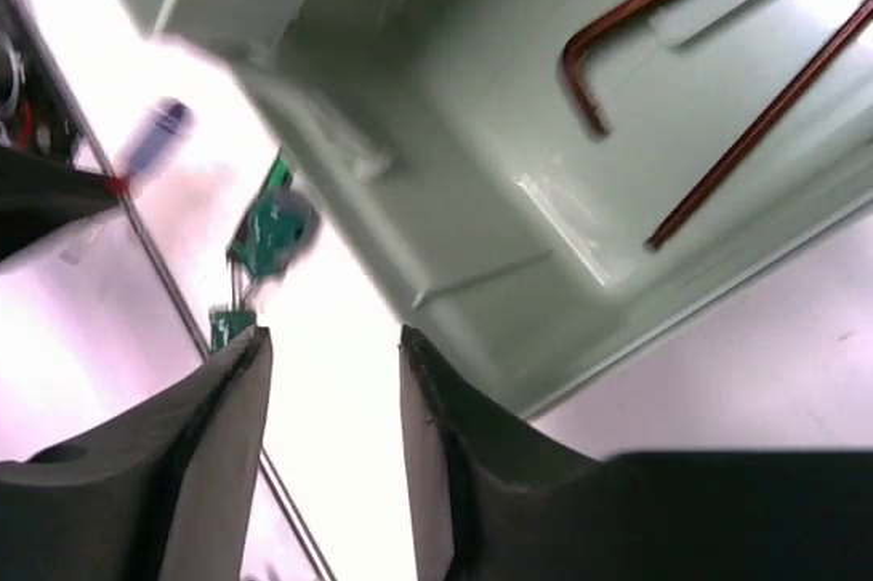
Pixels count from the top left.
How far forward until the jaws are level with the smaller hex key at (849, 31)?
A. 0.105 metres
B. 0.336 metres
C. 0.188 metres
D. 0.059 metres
A.

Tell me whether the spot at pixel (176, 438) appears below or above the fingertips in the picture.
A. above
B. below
B.

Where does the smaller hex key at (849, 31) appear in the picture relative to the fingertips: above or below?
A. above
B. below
A.

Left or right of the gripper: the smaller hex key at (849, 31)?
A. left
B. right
B.

